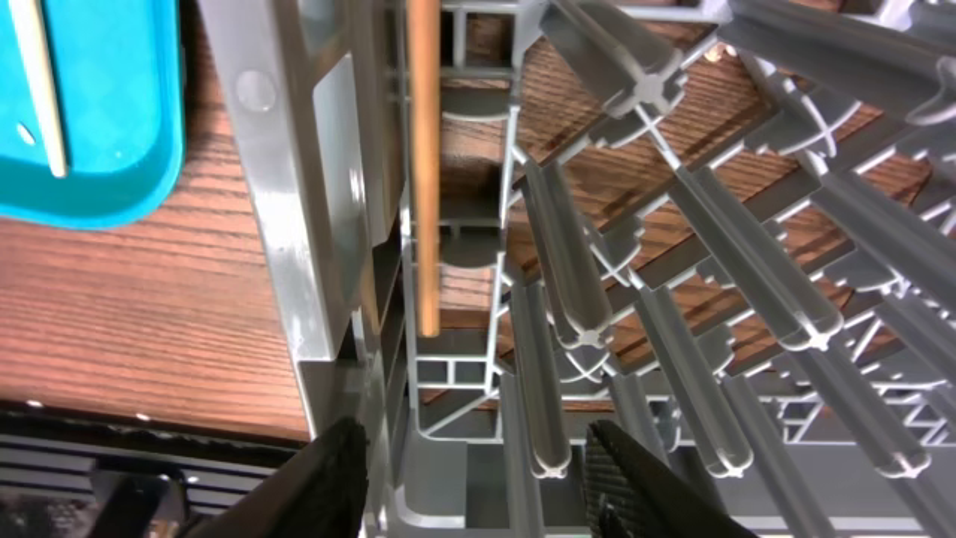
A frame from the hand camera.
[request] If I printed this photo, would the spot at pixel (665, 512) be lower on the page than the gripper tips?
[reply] Yes.
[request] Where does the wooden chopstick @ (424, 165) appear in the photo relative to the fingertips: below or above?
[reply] Above.
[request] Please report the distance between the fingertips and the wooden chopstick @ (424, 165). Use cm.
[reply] About 8.5 centimeters.
